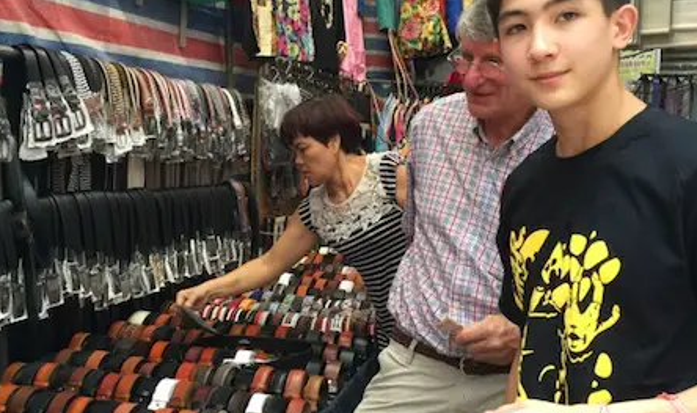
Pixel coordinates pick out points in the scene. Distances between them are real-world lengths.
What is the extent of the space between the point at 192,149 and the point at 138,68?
1.17 feet

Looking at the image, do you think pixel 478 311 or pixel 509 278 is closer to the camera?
pixel 509 278

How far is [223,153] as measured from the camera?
2.84 meters

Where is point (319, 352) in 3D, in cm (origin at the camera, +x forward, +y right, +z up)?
(233, -9, -47)

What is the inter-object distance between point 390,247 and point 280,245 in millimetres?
356

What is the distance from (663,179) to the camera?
872 millimetres

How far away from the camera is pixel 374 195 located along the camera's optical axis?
2215 mm

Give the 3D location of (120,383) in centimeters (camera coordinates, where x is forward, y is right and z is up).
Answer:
(196, -62, -49)

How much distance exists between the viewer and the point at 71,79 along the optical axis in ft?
6.61

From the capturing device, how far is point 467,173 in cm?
170

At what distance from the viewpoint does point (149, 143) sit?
94.7 inches

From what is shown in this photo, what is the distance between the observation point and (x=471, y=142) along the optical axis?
5.63 ft

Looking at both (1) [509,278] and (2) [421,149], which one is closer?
(1) [509,278]

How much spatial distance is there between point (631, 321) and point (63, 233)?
162 cm

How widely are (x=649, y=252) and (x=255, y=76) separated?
313cm

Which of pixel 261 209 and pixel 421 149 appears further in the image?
pixel 261 209

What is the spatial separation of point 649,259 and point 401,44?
4.79 m

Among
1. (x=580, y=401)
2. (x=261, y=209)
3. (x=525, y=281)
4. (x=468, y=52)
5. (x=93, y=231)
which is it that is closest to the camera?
(x=580, y=401)

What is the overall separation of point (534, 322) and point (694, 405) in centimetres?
26

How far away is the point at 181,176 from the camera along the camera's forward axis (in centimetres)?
289

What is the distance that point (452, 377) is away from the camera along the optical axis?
1.70 meters

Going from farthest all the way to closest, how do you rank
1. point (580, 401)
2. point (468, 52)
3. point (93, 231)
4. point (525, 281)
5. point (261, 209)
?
point (261, 209) → point (93, 231) → point (468, 52) → point (525, 281) → point (580, 401)

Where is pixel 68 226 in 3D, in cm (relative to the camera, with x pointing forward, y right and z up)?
(205, -80, -6)
